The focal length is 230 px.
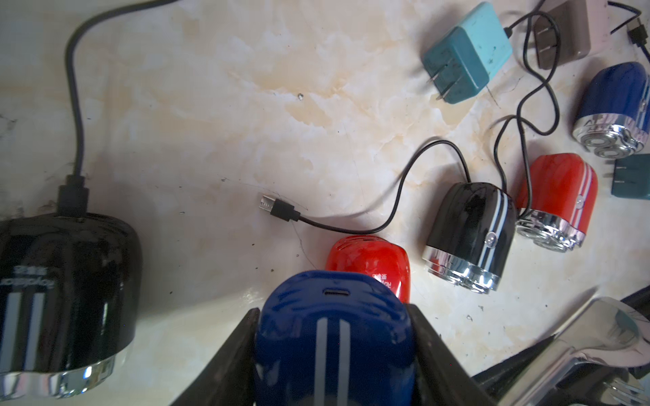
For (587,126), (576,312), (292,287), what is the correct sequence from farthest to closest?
(576,312), (587,126), (292,287)

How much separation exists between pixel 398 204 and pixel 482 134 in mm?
92

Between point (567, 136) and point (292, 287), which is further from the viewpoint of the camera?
point (567, 136)

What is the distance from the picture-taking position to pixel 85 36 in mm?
110

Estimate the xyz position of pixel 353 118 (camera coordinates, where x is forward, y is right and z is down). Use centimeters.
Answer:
(15.2, 1.8, -4.9)

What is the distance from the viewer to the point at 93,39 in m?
0.11

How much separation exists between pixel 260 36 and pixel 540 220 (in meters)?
0.23

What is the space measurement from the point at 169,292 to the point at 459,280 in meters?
0.18

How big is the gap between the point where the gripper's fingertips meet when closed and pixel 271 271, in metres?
0.06

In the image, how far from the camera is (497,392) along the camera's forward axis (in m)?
0.20

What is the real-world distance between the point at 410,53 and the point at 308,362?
7.14 inches

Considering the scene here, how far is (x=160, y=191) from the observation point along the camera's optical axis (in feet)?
0.40

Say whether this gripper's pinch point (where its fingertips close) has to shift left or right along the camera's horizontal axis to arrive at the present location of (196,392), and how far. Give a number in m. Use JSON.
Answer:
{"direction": "left", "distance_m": 0.031}

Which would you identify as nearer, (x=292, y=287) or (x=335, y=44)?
(x=292, y=287)

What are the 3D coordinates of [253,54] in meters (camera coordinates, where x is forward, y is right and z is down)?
(0.132, -0.043, -0.077)

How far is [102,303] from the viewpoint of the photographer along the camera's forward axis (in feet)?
0.32

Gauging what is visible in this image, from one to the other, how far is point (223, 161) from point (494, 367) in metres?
0.28

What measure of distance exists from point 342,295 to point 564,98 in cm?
27.5

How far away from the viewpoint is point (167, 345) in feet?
0.42

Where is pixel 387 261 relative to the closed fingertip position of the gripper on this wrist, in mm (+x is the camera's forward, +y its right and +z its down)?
(37, 35, -15)

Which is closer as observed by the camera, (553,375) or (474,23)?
(474,23)

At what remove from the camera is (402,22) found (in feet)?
0.52

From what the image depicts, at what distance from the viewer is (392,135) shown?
16.1 cm

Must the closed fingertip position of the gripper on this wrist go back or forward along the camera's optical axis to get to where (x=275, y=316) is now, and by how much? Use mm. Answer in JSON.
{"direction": "back", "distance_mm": 24}

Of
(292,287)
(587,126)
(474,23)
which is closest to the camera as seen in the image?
(292,287)

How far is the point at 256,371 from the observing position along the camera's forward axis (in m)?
0.07

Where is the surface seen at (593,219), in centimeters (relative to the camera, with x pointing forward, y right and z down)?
(23.2, 27.3, 2.3)
